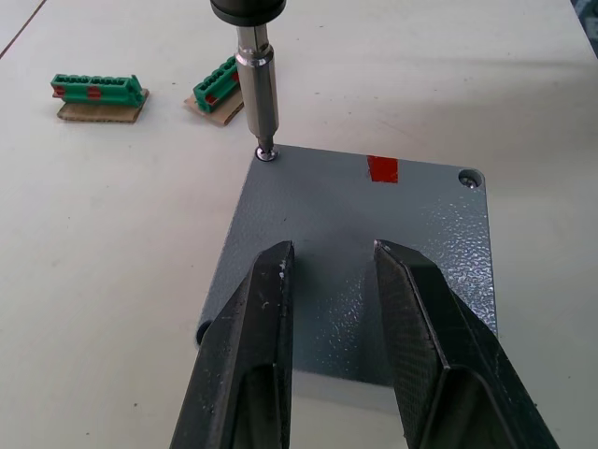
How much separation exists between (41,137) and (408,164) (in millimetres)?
194

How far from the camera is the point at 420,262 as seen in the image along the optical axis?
0.253ft

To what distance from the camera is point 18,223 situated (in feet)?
0.554

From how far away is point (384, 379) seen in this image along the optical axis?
0.280 ft

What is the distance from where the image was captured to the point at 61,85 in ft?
0.634

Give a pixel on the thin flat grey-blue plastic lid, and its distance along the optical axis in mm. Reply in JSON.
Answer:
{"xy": [355, 253], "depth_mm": 105}

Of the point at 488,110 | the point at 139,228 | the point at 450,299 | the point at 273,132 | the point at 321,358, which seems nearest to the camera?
the point at 450,299

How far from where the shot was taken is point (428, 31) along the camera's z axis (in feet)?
0.786

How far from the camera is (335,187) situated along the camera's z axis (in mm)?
118

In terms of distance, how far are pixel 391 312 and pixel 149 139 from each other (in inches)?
6.53

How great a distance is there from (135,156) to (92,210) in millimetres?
36

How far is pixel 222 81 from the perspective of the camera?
0.197 meters

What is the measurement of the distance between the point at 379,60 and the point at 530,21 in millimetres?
114

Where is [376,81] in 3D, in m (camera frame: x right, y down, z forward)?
(0.046, -0.084, 0.215)

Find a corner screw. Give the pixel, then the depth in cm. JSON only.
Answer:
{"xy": [266, 153], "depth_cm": 12.4}

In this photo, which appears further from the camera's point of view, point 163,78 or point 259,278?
point 163,78

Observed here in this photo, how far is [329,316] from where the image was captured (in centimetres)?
9.4

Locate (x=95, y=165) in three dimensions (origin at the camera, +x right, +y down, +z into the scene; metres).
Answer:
(-0.104, -0.030, 0.187)

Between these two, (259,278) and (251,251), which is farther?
(251,251)
